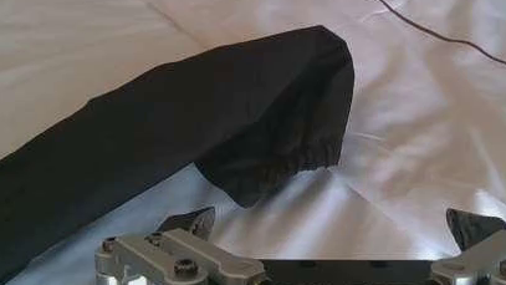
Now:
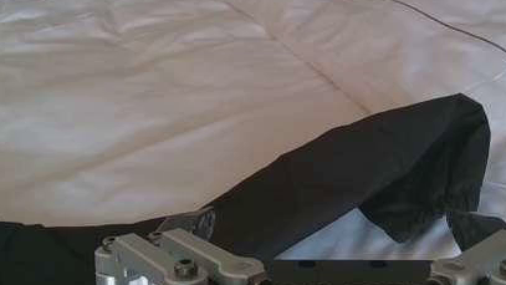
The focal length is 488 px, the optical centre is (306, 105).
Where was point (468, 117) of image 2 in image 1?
[329, 56]
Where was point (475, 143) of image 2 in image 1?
[337, 85]
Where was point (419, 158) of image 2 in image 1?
[271, 104]
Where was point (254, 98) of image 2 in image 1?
[75, 40]
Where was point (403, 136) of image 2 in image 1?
[251, 75]
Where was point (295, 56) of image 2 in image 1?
out of view
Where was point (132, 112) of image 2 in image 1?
out of view
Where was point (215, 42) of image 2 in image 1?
out of view
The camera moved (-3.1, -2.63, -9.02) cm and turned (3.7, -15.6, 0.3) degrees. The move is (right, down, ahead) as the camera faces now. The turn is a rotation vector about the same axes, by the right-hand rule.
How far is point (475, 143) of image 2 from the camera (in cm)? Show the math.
In image 1: (337, 85)
Lens distortion: small
With the camera's turn undone = (337, 85) rotated by (-3.7, 15.6, -0.3) degrees = (476, 116)
Parallax in y = 116 − 143 = -27 px
Pixels from centre = 116 − 105 = 11 px
Depth = (focal length × move down − pixels from centre × move ahead) / parallax = (488 × (-2.63) − 11 × (-9.02)) / (-27) = (-1283.44 − (-99.22)) / (-27) = -1184.22 / (-27) = 43.9 cm
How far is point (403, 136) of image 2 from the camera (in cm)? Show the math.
In image 1: (251, 75)
Lens distortion: small
With the camera's turn undone = (251, 75) rotated by (-3.7, 15.6, -0.3) degrees = (385, 107)
Parallax in y = 107 − 136 = -29 px
Pixels from centre = 107 − 105 = 2 px
Depth = (focal length × move down − pixels from centre × move ahead) / parallax = (488 × (-2.63) − 2 × (-9.02)) / (-29) = (-1283.44 − (-18.04)) / (-29) = -1265.4 / (-29) = 43.6 cm
